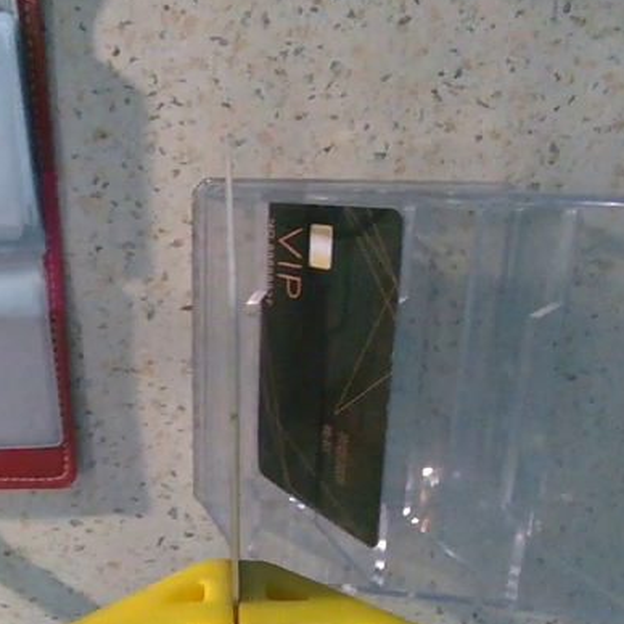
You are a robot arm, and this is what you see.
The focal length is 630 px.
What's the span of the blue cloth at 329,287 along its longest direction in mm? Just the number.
no blue cloth in this image
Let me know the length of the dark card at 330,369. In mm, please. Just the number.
82
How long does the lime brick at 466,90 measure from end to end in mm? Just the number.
no lime brick in view
